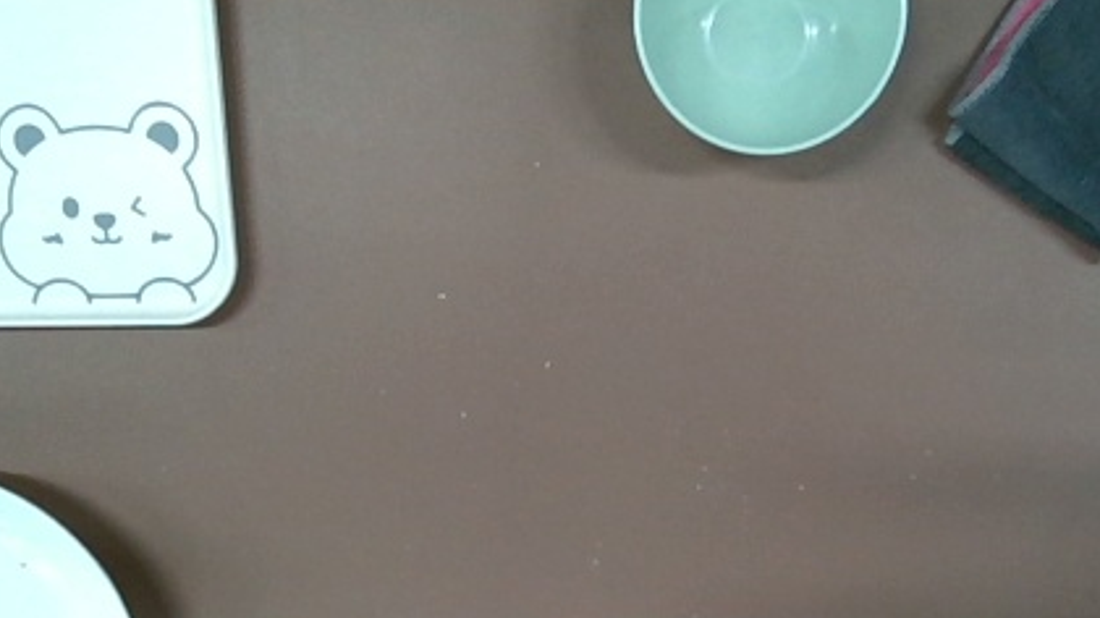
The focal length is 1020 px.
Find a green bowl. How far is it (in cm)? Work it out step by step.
Pixel: (768, 14)
Edge pixels: (635, 9), (904, 9)
Size in pixels = 904 - 635 = 269 px
Actual size: about 12.1 cm
Distance = focal length * actual size / size in pixels = 1020 * 12.1 / 269 = 45.9 cm
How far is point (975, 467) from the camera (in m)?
0.54
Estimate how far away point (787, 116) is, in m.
0.49
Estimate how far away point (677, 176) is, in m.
0.51
